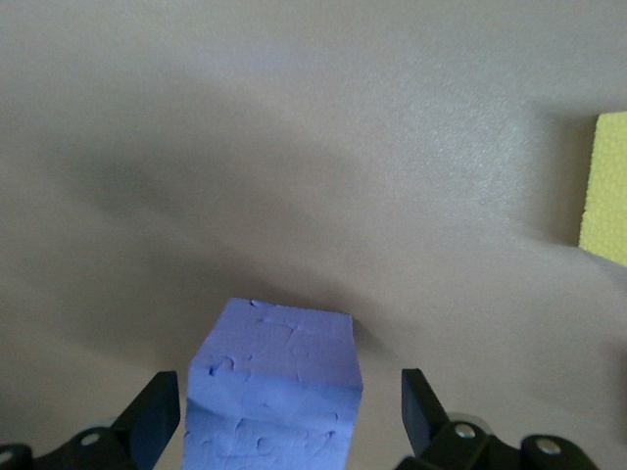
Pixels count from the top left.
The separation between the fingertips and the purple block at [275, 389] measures 33 millimetres.
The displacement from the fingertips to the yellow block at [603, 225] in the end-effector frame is 133 millimetres to the right, 64 millimetres up and 2 millimetres forward.
